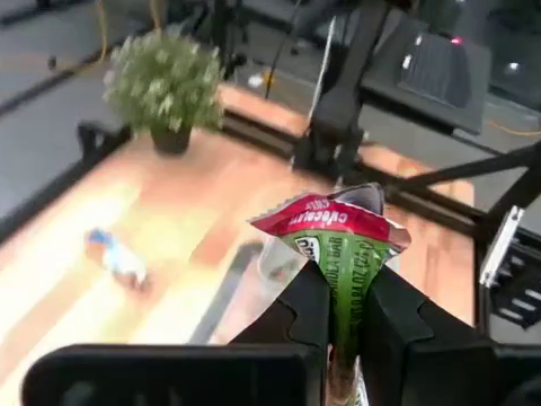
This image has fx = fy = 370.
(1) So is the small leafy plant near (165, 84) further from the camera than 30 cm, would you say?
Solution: Yep
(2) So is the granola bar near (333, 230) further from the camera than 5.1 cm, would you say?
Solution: Yep
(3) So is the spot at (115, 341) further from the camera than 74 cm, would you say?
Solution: Nope
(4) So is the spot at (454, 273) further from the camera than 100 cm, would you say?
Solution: Nope
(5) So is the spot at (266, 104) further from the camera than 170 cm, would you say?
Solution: Nope
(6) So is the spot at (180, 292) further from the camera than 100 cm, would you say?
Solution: Nope
